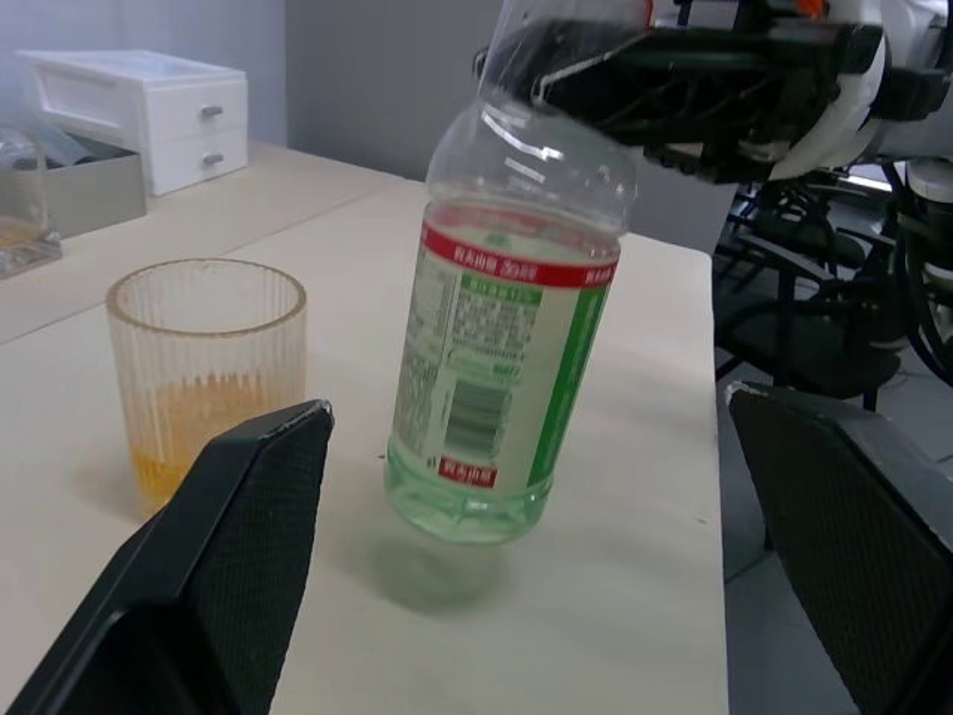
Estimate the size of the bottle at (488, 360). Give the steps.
True span ≈ 14.2 cm
Endpoints: (445, 538), (548, 115)
Span in the image = √((548 - 445)² + (538 - 115)²) = 435 px
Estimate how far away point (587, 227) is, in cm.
16.8
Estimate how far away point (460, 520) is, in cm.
20.8
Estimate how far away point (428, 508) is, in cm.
20.9
